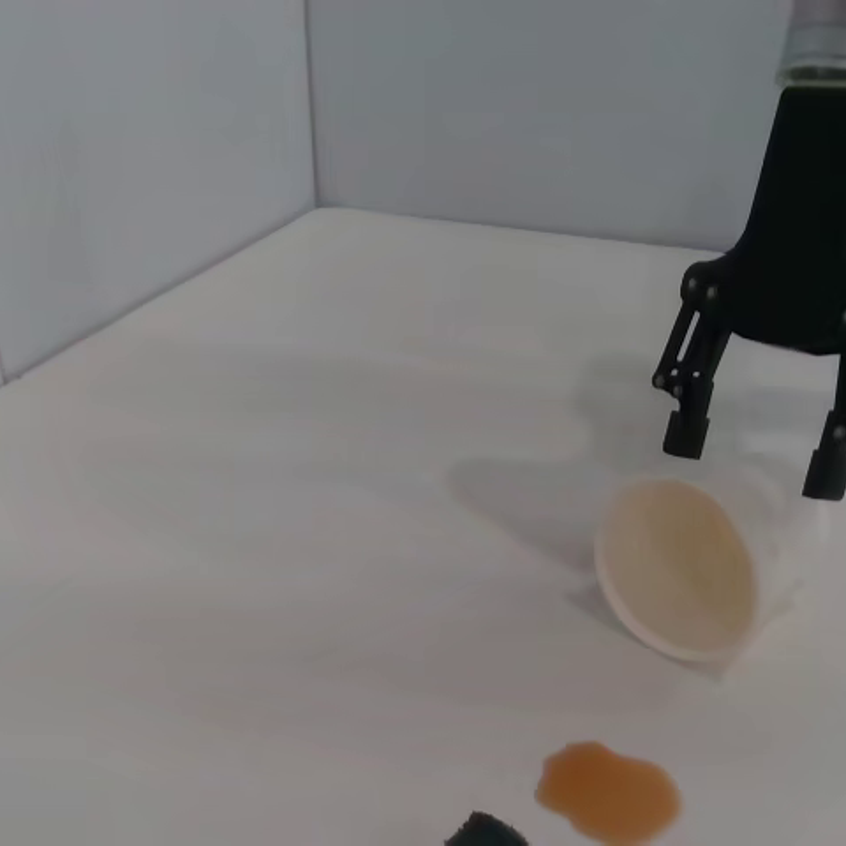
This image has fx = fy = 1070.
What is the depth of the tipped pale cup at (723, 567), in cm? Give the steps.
Real size ≈ 8.5 cm
Edge pixels: (615, 498), (782, 605)
Size in the image = √((782 - 615)² + (605 - 498)²) = 198 px
Depth = focal length · real size / size in the image = 1070 · 8.5 / 198 = 45.9 cm
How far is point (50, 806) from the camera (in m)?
0.34
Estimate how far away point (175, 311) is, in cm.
69.6
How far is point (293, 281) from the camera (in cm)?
75.7
